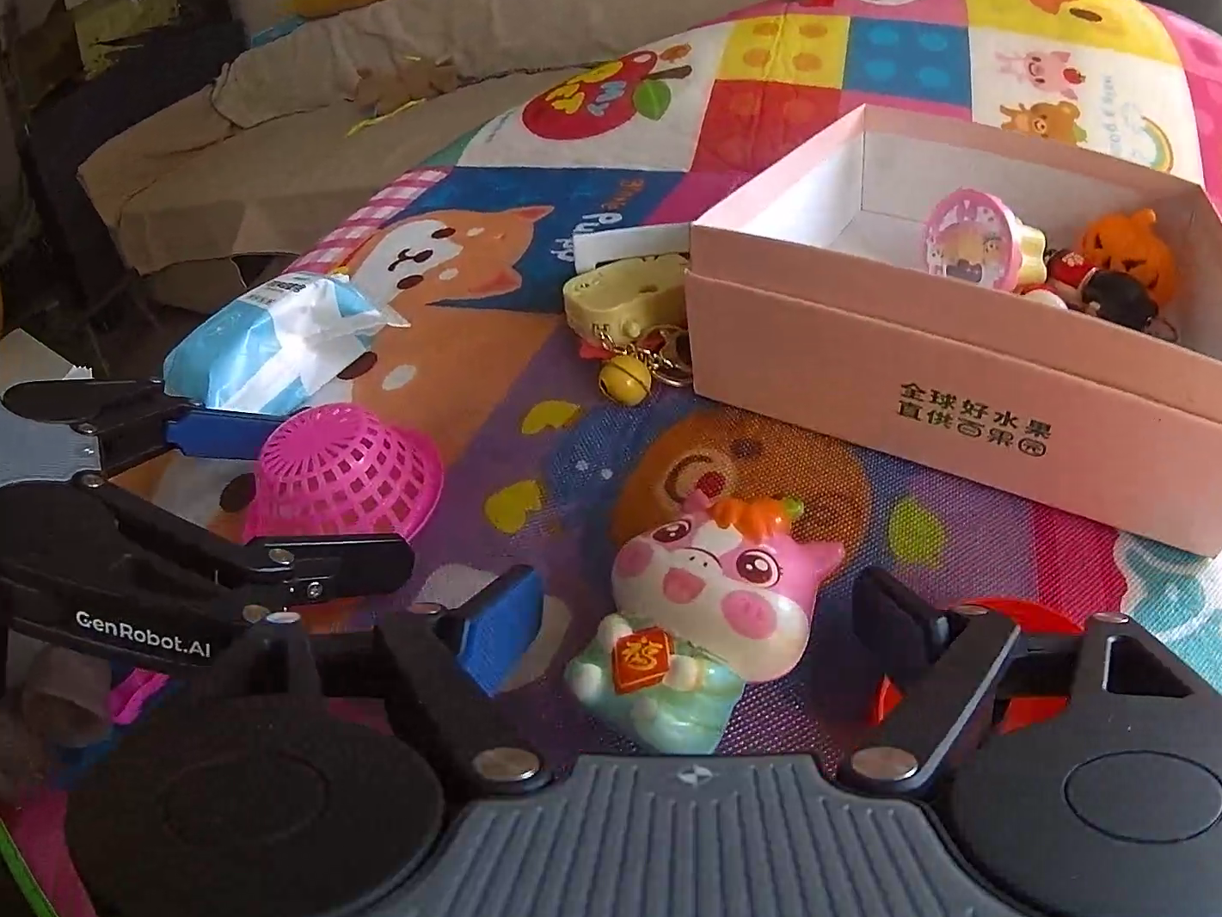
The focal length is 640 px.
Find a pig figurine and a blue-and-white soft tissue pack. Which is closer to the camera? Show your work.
Pig figurine: at (713, 592), depth ≈ 12.7 cm
Blue-and-white soft tissue pack: at (283, 340), depth ≈ 24.1 cm
Depths: 12.7 < 24.1
Closer to the camera: pig figurine
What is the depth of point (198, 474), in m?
0.227
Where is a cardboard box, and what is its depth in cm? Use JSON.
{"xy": [818, 323], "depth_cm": 19.2}
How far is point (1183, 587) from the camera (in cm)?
15.7
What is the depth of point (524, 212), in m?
0.406
